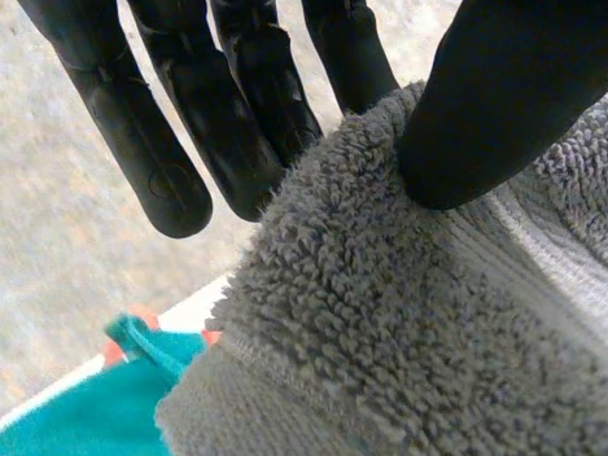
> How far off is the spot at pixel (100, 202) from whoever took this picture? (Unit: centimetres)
62.5 cm
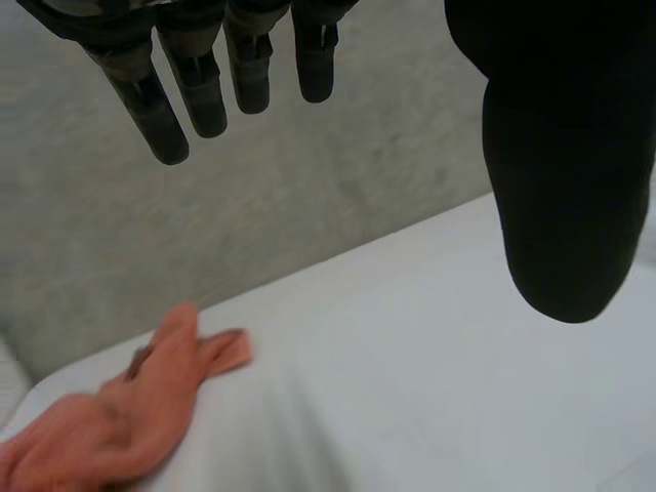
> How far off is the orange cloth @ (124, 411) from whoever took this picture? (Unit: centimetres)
37.9 cm
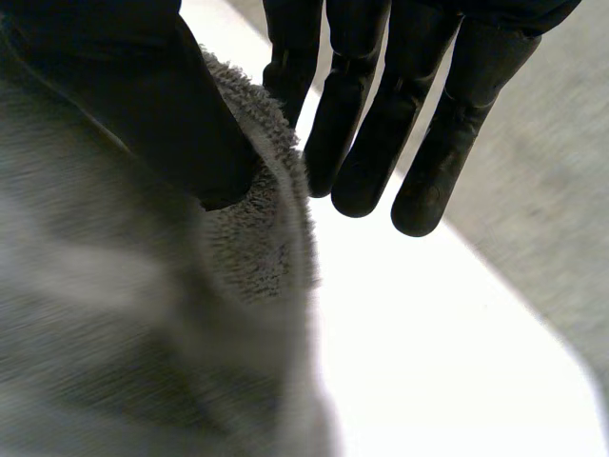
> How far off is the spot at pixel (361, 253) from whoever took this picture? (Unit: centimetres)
38.3 cm
